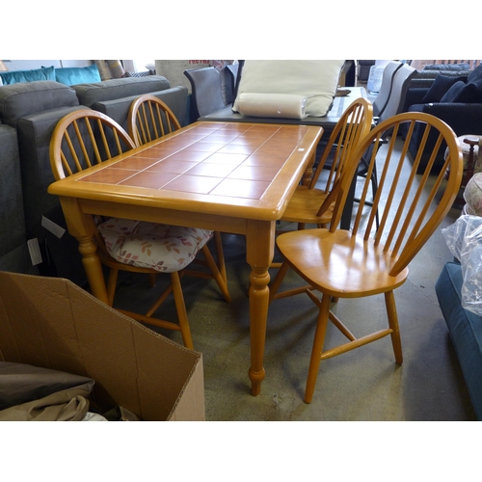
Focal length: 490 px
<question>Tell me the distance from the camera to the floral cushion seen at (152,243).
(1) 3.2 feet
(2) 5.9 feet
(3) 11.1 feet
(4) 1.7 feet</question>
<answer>2</answer>
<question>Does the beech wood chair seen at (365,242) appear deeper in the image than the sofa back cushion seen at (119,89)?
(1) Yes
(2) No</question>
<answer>2</answer>
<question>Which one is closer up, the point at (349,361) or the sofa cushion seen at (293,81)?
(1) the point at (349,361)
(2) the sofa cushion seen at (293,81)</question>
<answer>1</answer>
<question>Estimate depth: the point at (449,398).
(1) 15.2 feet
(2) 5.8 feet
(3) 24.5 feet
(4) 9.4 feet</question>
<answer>2</answer>
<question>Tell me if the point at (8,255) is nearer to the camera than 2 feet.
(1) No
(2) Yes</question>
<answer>1</answer>
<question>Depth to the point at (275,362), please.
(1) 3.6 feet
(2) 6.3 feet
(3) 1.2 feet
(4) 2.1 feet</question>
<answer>2</answer>
